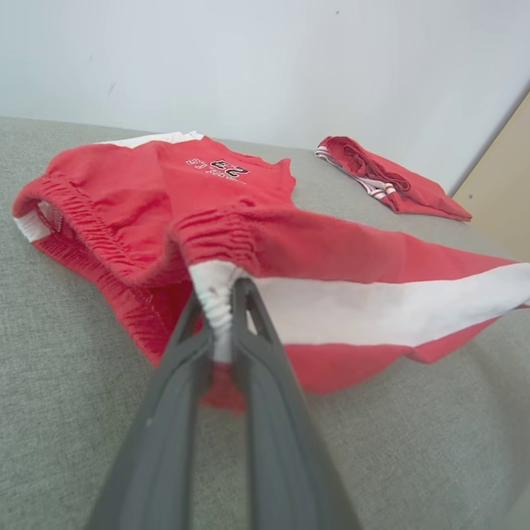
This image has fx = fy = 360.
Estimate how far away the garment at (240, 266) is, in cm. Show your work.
Physical size ≈ 28.3 cm
Opposite edges: (16, 201), (475, 335)
Size in the image = √((475 - 16)² + (335 - 201)²) = 478 px
Distance = focal length × physical size / size in the image = 360 × 28.3 / 478 = 21.3 cm
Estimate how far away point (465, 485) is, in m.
0.204
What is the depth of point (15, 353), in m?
0.163
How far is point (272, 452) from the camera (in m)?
0.060
